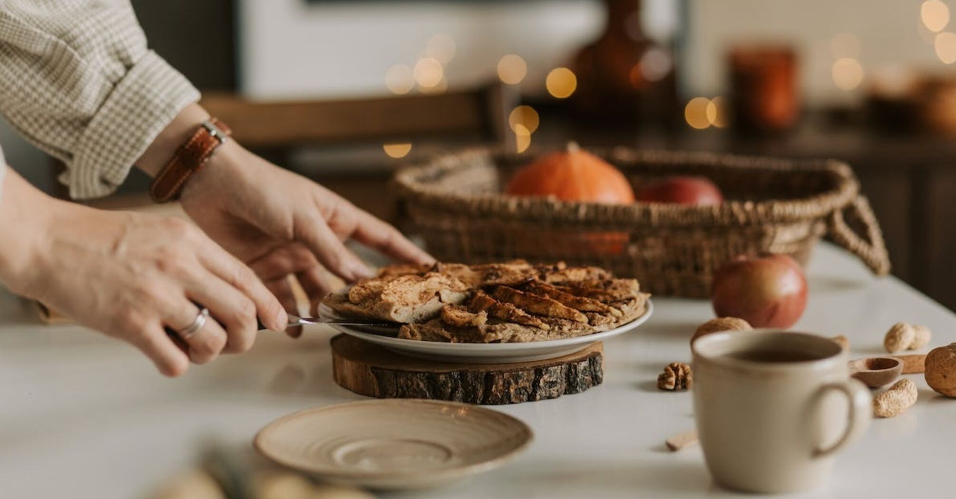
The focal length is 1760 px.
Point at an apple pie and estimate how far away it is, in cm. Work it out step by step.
Position in the image: (494, 301)
Endpoints: (325, 301), (646, 301)
Apparent size = 646 - 325 = 321 px
Real size ~ 23.0 cm
Distance = focal length * real size / apparent size = 1760 * 23.0 / 321 = 126.1 cm
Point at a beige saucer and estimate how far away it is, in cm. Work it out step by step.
Position in the image: (395, 442)
Endpoints: (255, 444), (531, 440)
Apparent size = sqrt((531 - 255)**2 + (444 - 440)**2) = 276 px
Real size ~ 17.2 cm
Distance = focal length * real size / apparent size = 1760 * 17.2 / 276 = 109.7 cm
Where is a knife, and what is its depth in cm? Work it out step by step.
Position in the image: (336, 323)
Endpoints: (260, 321), (400, 323)
Apparent size = sqrt((400 - 260)**2 + (323 - 321)**2) = 140 px
Real size ~ 10.0 cm
Distance = focal length * real size / apparent size = 1760 * 10.0 / 140 = 125.7 cm
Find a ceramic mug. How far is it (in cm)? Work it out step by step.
Position in the image: (774, 408)
Endpoints: (693, 387), (862, 431)
Apparent size = sqrt((862 - 693)**2 + (431 - 387)**2) = 175 px
Real size ~ 10.3 cm
Distance = focal length * real size / apparent size = 1760 * 10.3 / 175 = 103.6 cm
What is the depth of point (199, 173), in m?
1.433
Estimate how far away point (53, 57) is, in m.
1.403
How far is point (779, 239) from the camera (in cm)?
150.5
